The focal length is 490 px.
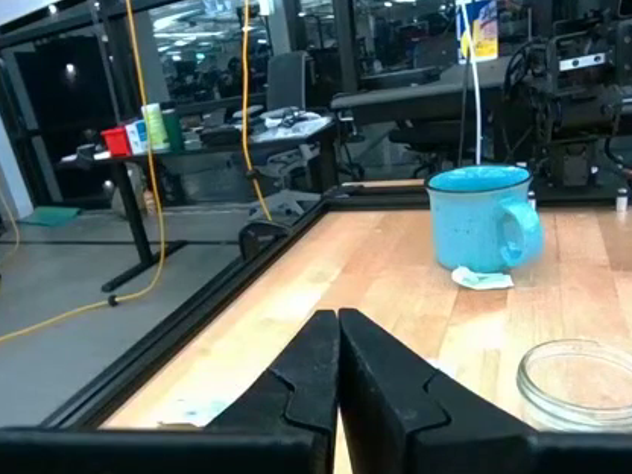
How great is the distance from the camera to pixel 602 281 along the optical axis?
0.488m

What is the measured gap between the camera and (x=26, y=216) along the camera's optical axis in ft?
14.048

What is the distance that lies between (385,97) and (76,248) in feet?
10.313

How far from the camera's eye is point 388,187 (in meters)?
0.847

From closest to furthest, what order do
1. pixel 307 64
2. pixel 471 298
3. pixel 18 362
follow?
pixel 471 298 < pixel 18 362 < pixel 307 64

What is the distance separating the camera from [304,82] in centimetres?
308.3

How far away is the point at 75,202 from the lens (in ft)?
14.184

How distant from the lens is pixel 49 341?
2.243 meters

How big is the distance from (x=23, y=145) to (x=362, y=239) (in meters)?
4.473

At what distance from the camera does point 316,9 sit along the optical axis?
11.299 ft

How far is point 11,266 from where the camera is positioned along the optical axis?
3386 mm

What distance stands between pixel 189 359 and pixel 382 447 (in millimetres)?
410

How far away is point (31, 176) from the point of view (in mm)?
4281

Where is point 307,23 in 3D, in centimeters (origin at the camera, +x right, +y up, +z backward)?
(-6.6, 149.9, -348.7)

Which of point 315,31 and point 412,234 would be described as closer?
point 412,234

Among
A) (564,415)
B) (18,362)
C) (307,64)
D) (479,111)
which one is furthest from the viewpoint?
(307,64)

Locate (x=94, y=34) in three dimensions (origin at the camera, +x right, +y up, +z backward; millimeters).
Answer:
(-1716, 1570, -3732)

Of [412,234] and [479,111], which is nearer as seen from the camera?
[412,234]

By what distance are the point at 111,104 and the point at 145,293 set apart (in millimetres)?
2021

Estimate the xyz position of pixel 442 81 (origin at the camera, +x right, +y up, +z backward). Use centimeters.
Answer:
(27.1, 33.6, -108.5)

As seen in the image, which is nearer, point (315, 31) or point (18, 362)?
point (18, 362)

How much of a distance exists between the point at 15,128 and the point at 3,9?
943mm

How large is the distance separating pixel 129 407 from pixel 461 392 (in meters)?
0.387
